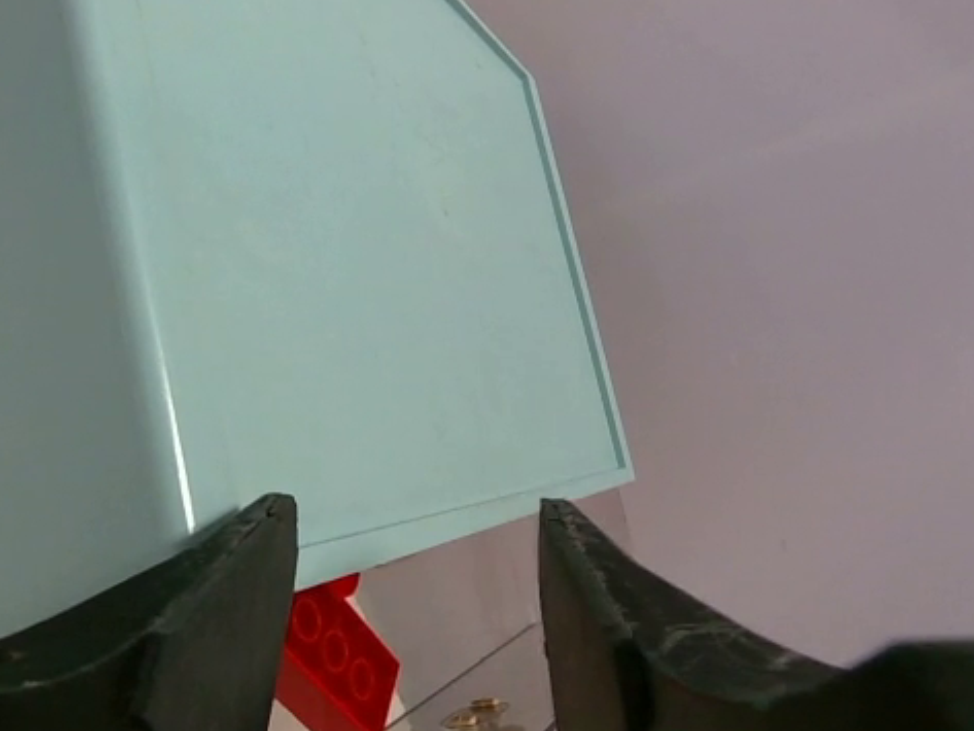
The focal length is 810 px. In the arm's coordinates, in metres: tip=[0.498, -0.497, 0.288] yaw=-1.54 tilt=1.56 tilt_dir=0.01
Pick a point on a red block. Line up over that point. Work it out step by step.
Red block: pixel (340, 672)
Where the gripper would land: (285, 552)
Error right in the image: about 0.090 m
Error up in the image: about 0.015 m (as if seen from straight overhead; perspective puts the point's pixel below the landing spot)
Image right, in the arm's axes = (cos(yaw), sin(yaw)) = (cos(-1.54), sin(-1.54)) = (0.031, -1.000)
Image up, in the arm's axes = (-sin(yaw), cos(yaw)) = (1.000, 0.031)
Move = error right * image right + error up * image up = 0.090 * (0.031, -1.000) + 0.015 * (1.000, 0.031) = (0.018, -0.090) m
New position = tip + move = (0.498, -0.497) + (0.018, -0.090) = (0.516, -0.587) m
Distance to move = sqrt(0.018^2 + (-0.090)^2) = 0.092 m
Lined up before moving (within 0.02 m)? 0.092 >= 0.02, so no
